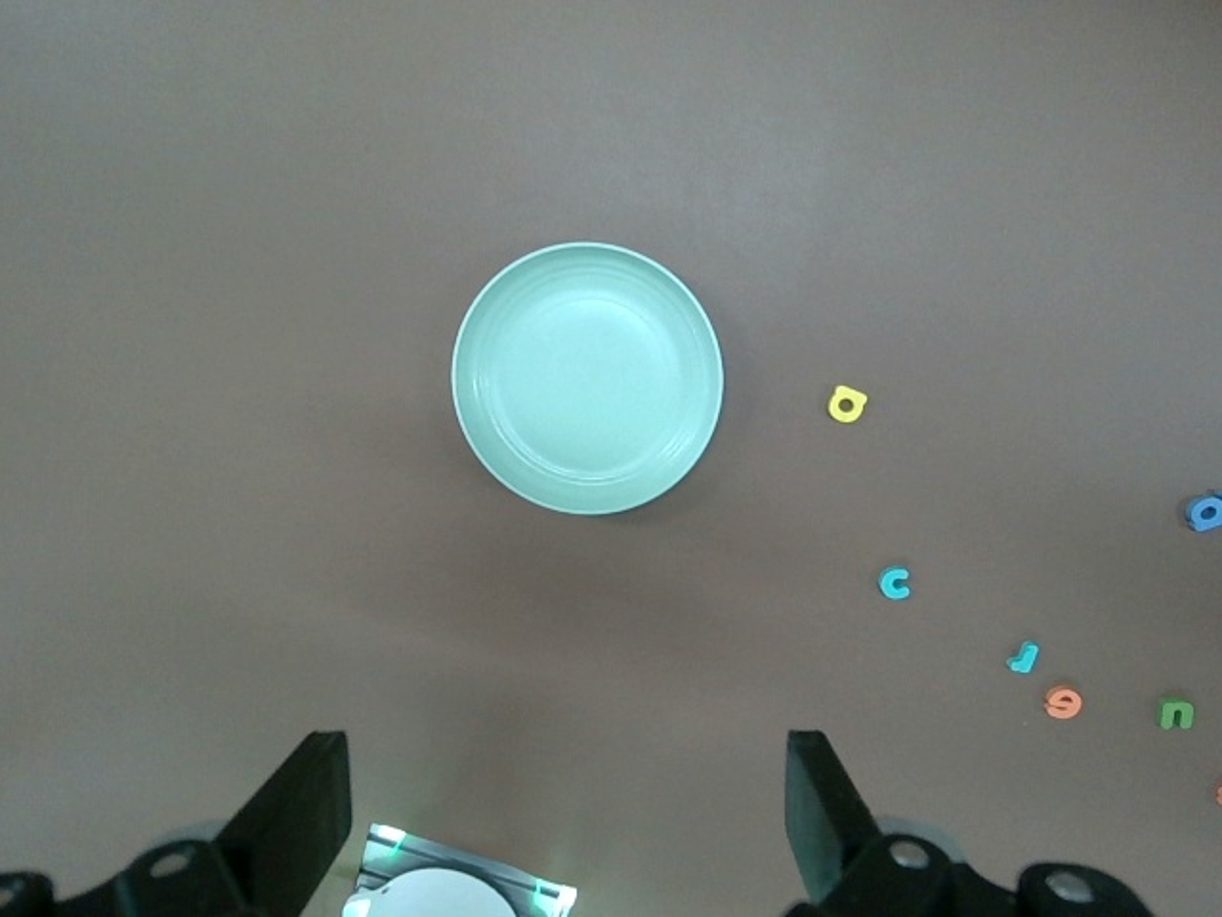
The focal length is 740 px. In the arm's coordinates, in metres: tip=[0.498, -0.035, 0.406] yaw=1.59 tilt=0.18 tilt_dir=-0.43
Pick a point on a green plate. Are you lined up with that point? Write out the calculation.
Green plate: at (587, 358)
Where the gripper would land: (646, 414)
Offset right in the picture ≈ -0.044 m
Offset up in the picture ≈ 0.042 m
Picture right, in the arm's axes = (cos(yaw), sin(yaw)) = (cos(1.59), sin(1.59)) = (-0.019, 1.000)
Picture up, in the arm's axes = (-sin(yaw), cos(yaw)) = (-1.000, -0.019)
Move = offset right × picture right + offset up × picture up = -0.044 × (-0.019, 1.000) + 0.042 × (-1.000, -0.019) = (-0.041, -0.045) m
New position = tip + move = (0.498, -0.035) + (-0.041, -0.045) = (0.457, -0.080) m
Length of the move = √((-0.041)² + (-0.045)²) = 0.061 m
Lined up (within 0.02 m)? 0.061 ≥ 0.02, so no
